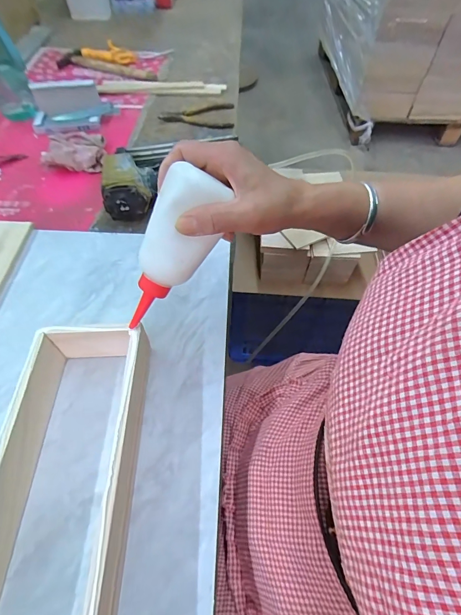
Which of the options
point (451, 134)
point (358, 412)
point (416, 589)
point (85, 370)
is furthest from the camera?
point (451, 134)

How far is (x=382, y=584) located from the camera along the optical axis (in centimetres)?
13.5

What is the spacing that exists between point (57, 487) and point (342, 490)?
0.261 metres

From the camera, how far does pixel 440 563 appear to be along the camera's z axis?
0.379ft

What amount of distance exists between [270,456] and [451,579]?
0.230 metres

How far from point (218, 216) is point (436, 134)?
2.100m

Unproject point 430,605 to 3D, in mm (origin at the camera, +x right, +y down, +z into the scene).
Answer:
(69, 103, 115)

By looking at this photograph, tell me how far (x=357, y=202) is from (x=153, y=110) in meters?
0.572

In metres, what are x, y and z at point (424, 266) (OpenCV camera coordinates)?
(0.104, -0.022, 0.179)

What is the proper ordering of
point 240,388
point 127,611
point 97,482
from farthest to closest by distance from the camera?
1. point 240,388
2. point 97,482
3. point 127,611

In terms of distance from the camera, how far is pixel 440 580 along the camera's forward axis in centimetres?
11.5

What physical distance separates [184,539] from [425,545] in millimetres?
224

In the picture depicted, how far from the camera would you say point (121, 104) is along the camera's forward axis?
71.9 centimetres

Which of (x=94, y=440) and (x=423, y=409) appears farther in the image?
(x=94, y=440)

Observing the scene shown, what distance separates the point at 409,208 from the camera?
323 mm

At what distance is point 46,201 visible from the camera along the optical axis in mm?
557

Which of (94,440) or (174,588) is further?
(94,440)

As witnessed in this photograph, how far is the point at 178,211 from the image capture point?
26.8 cm

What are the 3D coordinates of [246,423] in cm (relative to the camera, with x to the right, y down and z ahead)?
(1.9, 14.1, 40.5)

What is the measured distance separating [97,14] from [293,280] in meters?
1.100

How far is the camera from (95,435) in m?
0.324

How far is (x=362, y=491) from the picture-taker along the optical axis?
0.155 meters

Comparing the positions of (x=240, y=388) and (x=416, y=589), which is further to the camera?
(x=240, y=388)
